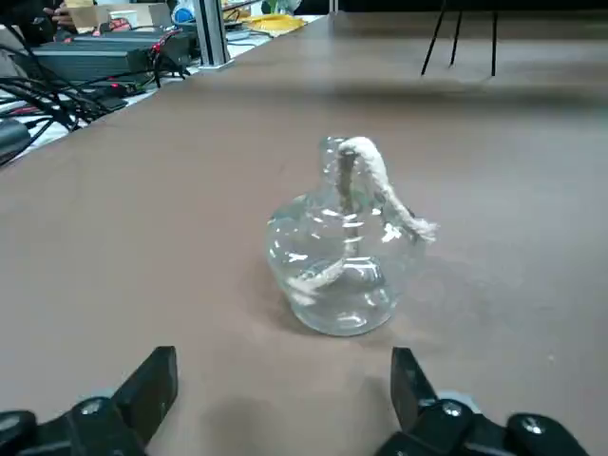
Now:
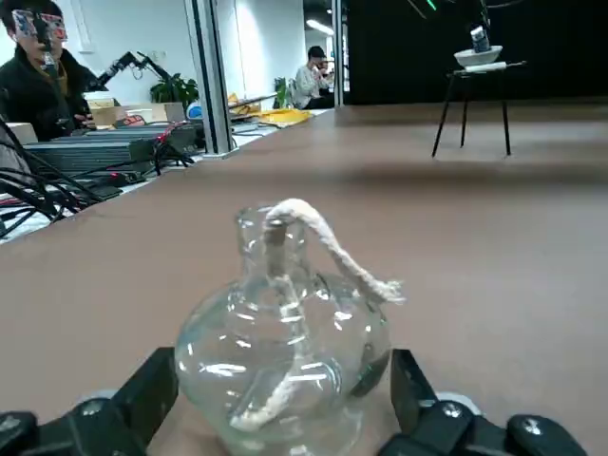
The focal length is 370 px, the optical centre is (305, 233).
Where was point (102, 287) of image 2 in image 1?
[138, 187]
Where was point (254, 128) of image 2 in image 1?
[245, 37]
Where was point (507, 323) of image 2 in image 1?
[460, 215]
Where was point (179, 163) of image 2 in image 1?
[175, 75]
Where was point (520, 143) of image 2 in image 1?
[507, 63]
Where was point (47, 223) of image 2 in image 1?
[66, 132]
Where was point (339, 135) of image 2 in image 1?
[334, 47]
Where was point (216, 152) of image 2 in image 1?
[211, 64]
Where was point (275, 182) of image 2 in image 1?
[274, 97]
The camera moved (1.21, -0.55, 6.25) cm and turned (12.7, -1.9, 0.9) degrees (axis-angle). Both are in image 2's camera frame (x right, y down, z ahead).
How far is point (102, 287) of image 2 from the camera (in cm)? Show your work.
Same point in image 1: (138, 187)
Lens distortion: small
With the camera's turn undone = (138, 187) rotated by (-12.7, 1.9, -0.9) degrees = (153, 272)
Disparity in x = 153 - 102 = 51 px
Pixels from centre = 153 - 305 = -152 px
Depth = (focal length · move right - pixels from centre · move ahead) / disparity = (370 · 1.21 - (-152) · 6.25) / 51 = (447.7 - (-950)) / 51 = 1397.7 / 51 = 27.4 cm
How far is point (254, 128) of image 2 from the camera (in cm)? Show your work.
Same point in image 1: (245, 37)
Lens distortion: small
With the camera's turn undone = (245, 37) rotated by (-12.7, 1.9, -0.9) degrees = (260, 134)
Disparity in x = 260 - 254 = 6 px, too small to triangulate
Depth ≈ 113.7 cm
